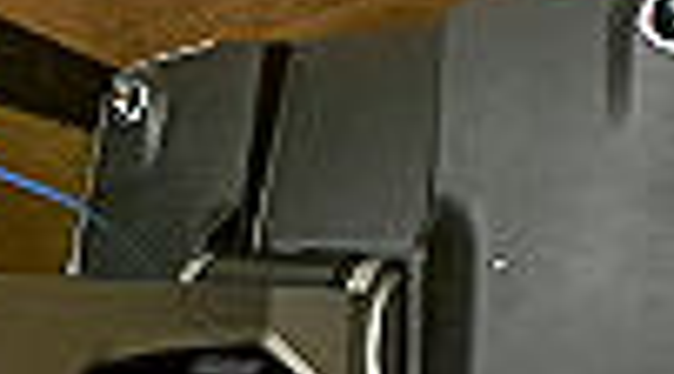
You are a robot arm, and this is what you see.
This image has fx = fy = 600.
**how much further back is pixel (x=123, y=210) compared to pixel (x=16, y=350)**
About 0.457m

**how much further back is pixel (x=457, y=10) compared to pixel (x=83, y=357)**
About 0.304m

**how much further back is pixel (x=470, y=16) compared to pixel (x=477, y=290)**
About 0.070m

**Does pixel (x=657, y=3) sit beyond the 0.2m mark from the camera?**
Yes

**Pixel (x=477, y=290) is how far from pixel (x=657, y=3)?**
About 0.238m

